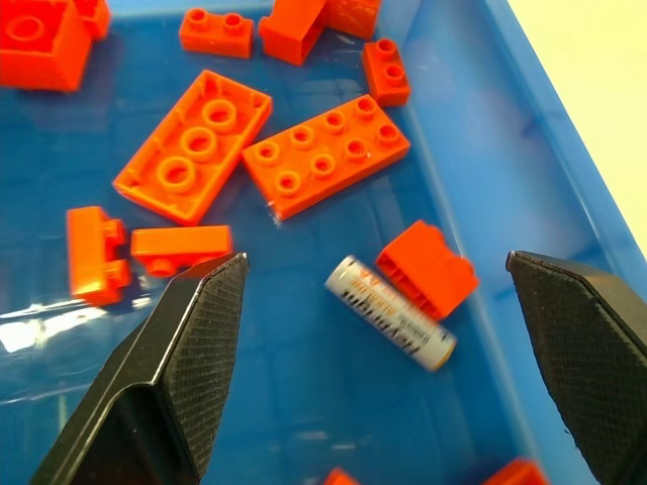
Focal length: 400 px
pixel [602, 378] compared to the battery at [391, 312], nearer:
pixel [602, 378]
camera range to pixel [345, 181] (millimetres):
162
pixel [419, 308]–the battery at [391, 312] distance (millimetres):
12
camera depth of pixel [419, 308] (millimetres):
143
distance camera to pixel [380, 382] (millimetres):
138
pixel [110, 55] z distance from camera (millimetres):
178
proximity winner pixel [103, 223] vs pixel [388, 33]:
pixel [103, 223]
